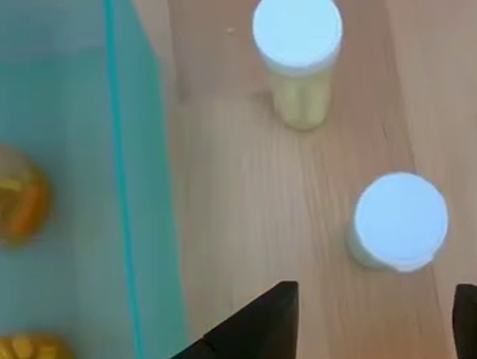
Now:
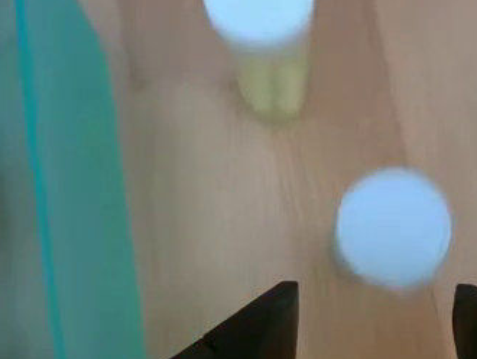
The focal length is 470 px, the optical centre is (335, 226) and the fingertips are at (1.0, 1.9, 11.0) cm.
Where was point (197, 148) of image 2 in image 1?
[233, 152]
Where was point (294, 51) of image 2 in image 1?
[322, 74]
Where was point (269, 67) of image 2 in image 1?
[299, 86]
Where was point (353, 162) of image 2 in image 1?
[368, 167]
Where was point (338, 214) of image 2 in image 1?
[355, 211]
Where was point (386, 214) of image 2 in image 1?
[394, 209]
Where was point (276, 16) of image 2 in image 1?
[311, 45]
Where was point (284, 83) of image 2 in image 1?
[311, 99]
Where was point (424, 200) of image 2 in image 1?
[429, 201]
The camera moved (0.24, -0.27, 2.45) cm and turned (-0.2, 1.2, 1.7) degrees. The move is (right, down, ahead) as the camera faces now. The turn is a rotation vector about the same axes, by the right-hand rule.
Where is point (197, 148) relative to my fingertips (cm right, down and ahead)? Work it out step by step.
Match in image 1: (233, 152)
Lens distortion: small
Corrected for the turn = (233, 152) rotated by (0.2, -1.2, -1.7) degrees = (220, 153)
Disparity in x = 220 - 197 = 23 px
Pixels from centre = 220 - 335 = -115 px
Depth = (focal length * move right - pixels from centre * move ahead) / disparity = (470 * 0.24 - (-115) * 2.45) / 23 = (112.8 - (-281.75)) / 23 = 394.55 / 23 = 17.2 cm
Right of the camera = (x - centre x) * depth / focal length = (197 - 335) * 17.2 / 470 = -5.1 cm
Down from the camera = (y - centre y) * depth / focal length = (148 - 226) * 17.2 / 470 = -2.9 cm
From the fingertips = (right, down, depth) - fingertips = (-5.1, -2.9, 17.2) - (1.0, 1.9, 11.0) = (-6.1, -4.8, 6.2) cm
Would the fingertips close on that exact spot? no
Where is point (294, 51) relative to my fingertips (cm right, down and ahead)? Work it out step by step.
Match in image 1: (322, 74)
Lens distortion: small
Corrected for the turn = (322, 74) rotated by (0.2, -1.2, -1.7) degrees = (308, 73)
Disparity in y = 73 - 51 = 22 px
Pixels from centre = 73 - 226 = -153 px
Depth = (focal length * move down - pixels from centre * move ahead) / disparity = (470 * (-0.27) - (-153) * 2.45) / 22 = (-126.9 - (-374.85)) / 22 = 247.95 / 22 = 11.3 cm
Right of the camera = (x - centre x) * depth / focal length = (294 - 335) * 11.3 / 470 = -1.0 cm
Down from the camera = (y - centre y) * depth / focal length = (51 - 226) * 11.3 / 470 = -4.2 cm
From the fingertips = (right, down, depth) - fingertips = (-1.0, -4.2, 11.3) - (1.0, 1.9, 11.0) = (-2.0, -6.1, 0.3) cm
Would the fingertips close on that exact spot? no
